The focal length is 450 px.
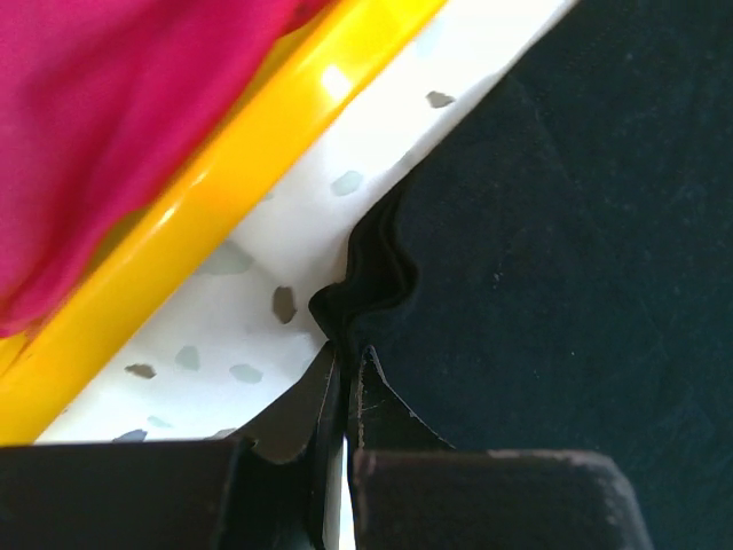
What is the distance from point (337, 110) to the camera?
2.97 inches

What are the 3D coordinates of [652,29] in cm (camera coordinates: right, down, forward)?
(9.5, -8.5, 15.1)

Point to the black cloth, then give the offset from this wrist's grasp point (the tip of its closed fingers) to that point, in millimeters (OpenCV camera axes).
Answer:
[550, 229], offset (74, -43, 19)

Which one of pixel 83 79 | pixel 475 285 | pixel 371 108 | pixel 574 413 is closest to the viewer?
pixel 83 79

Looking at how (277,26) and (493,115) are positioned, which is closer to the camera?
(277,26)

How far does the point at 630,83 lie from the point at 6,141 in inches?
6.99

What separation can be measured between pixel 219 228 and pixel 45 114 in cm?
3.0

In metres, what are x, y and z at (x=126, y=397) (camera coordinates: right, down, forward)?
(-0.083, 0.040, 0.148)

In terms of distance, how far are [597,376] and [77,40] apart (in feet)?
0.694

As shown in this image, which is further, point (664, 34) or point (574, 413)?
point (574, 413)

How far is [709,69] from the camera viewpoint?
0.529 ft

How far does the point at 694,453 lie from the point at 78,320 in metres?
0.283

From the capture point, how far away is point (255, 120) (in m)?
0.072

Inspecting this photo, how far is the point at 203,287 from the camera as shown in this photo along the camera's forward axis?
0.465 feet

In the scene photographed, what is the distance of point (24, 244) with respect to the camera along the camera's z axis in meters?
0.078

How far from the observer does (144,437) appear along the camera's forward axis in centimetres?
15.5

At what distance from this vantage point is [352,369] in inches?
4.73

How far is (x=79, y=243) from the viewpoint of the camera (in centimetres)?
8.2
